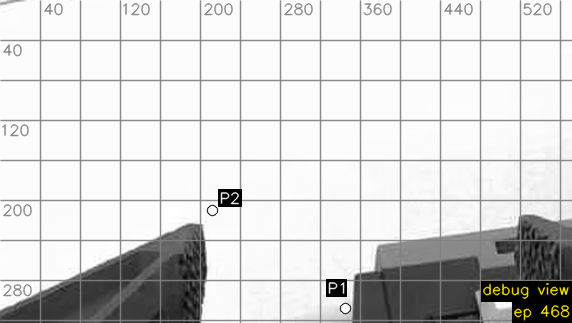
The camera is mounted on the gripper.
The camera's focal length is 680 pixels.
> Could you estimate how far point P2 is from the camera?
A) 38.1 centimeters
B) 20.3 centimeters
A)
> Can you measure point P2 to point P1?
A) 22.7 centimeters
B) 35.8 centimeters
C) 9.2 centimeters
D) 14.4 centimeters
C)
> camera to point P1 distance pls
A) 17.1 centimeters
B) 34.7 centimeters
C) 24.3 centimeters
B)
